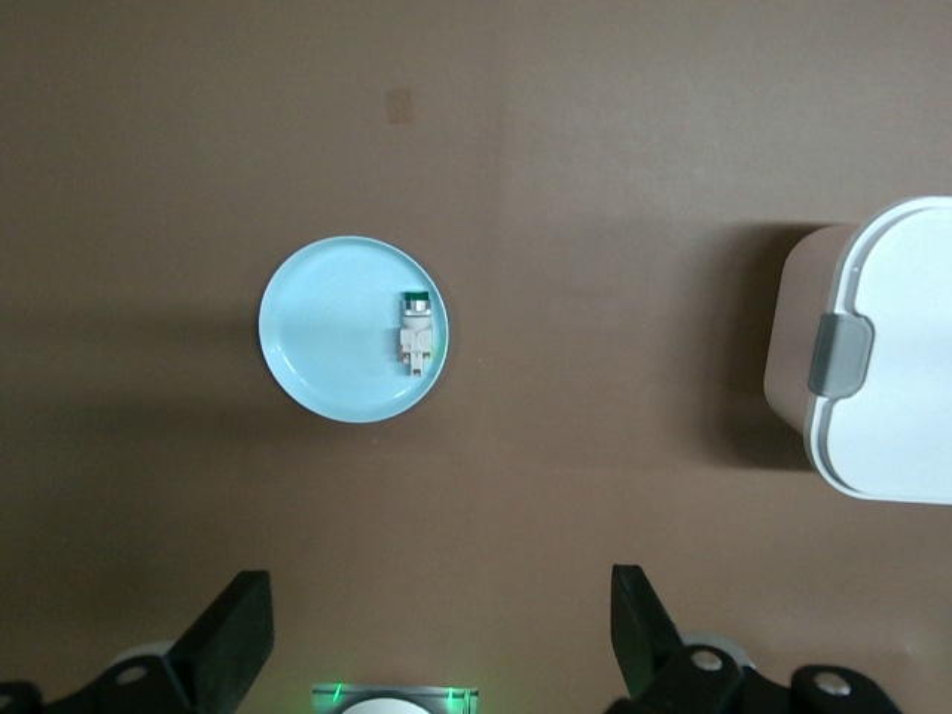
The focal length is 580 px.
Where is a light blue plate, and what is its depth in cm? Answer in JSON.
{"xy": [329, 319], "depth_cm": 57.4}
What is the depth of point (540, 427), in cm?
60.9
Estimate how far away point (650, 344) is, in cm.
58.9
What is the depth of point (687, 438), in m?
0.614
